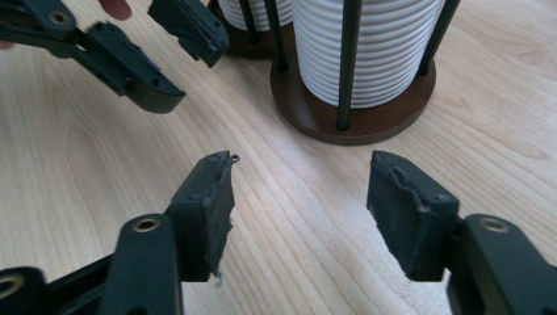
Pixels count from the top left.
Find the depth of the spot at x=284, y=55. Tell me briefly.
Answer: Roughly 19.2 cm.
whether the spot at x=418, y=17 is farther from the viewer than the spot at x=260, y=160
Answer: nope
I'd like the distance from the camera to the spot at x=284, y=222. Tell me briefly.
Answer: 16.4 cm.
Am I right that the spot at x=335, y=74 is closer to the camera than the spot at x=163, y=134, or not?
Answer: yep
How far away from the viewer does the spot at x=225, y=45 sit? Tell me briefly.
Answer: 15.7 cm.
